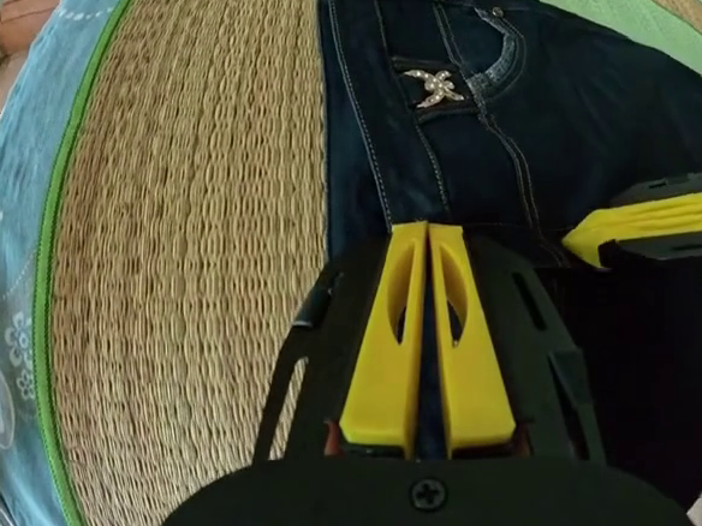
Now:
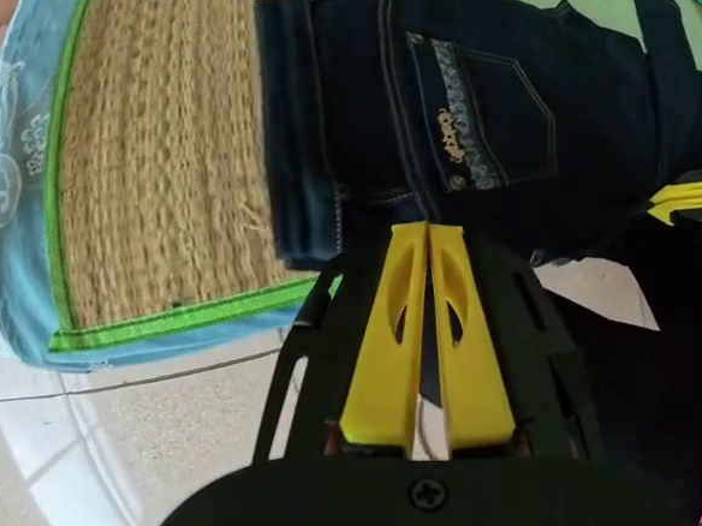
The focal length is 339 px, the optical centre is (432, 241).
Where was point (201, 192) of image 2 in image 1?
hidden
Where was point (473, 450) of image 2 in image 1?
on the gripper
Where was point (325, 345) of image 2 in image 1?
on the gripper
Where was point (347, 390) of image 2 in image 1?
on the gripper
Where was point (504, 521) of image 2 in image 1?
on the gripper
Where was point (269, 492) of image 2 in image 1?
on the gripper
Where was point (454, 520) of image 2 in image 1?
on the gripper
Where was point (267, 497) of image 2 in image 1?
on the gripper
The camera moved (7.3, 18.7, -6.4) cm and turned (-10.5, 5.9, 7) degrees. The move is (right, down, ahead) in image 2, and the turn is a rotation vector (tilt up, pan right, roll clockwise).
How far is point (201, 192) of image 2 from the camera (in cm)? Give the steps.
Match in image 1: hidden, so can't triangulate
Estimated depth ≈ 23.1 cm
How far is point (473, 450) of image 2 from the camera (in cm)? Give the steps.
Match in image 1: it moves with the camera, so can't triangulate
Estimated depth ≈ 6.2 cm
